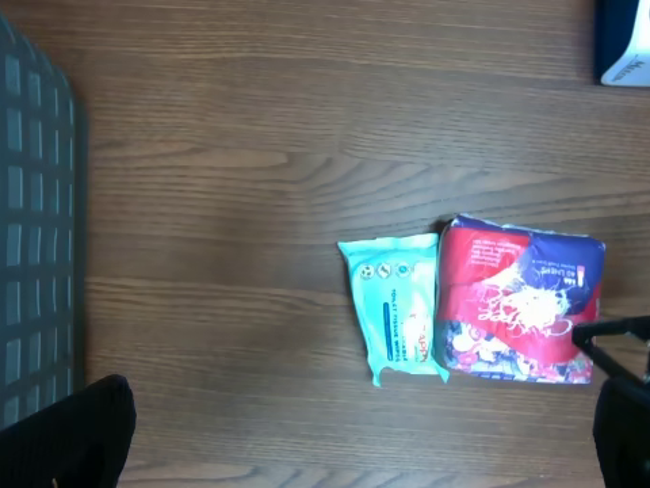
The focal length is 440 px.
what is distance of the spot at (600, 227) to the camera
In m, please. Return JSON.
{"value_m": 0.395}

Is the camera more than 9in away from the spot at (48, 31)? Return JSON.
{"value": true}

